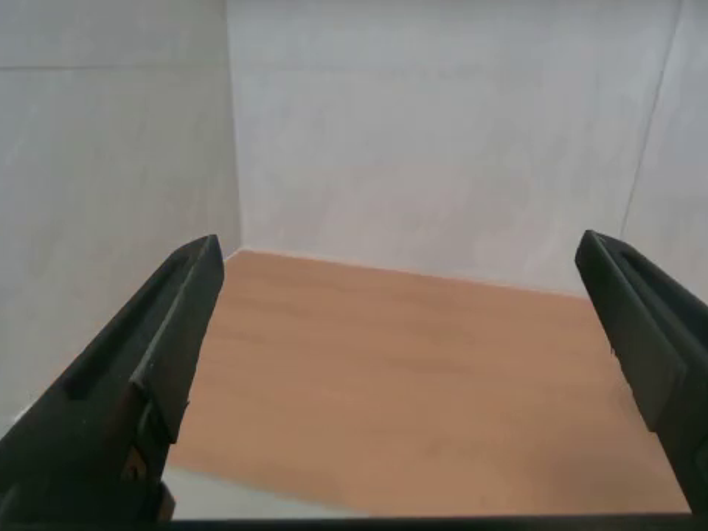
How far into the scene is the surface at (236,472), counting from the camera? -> Looks like 517 millimeters.
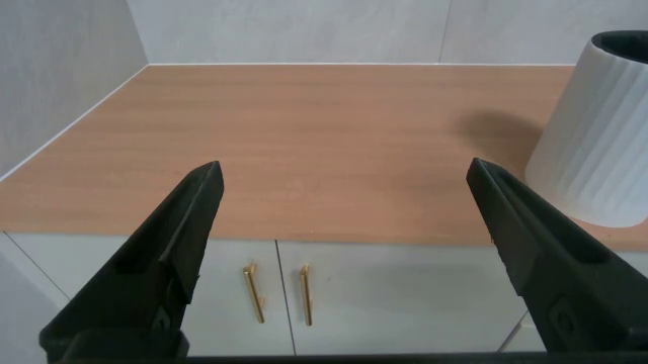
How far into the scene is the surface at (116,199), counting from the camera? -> Looks like 458 millimeters.
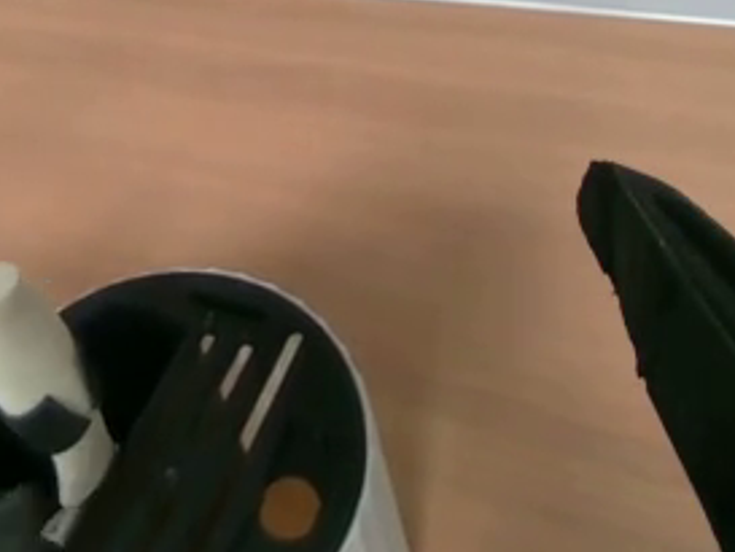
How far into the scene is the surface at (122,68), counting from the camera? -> Looks like 748 millimeters.
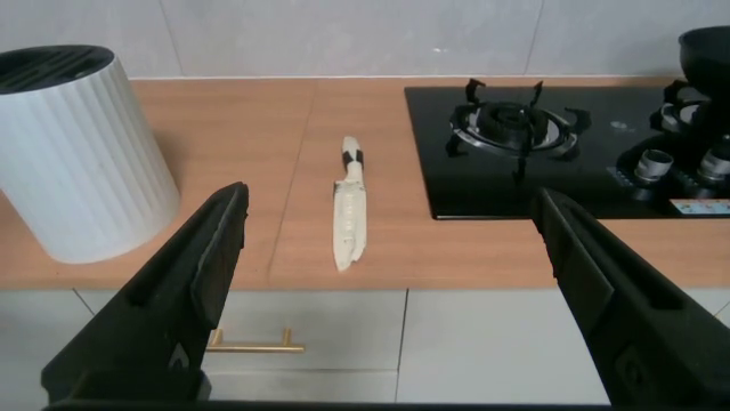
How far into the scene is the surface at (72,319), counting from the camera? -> Looks like 476 millimeters.
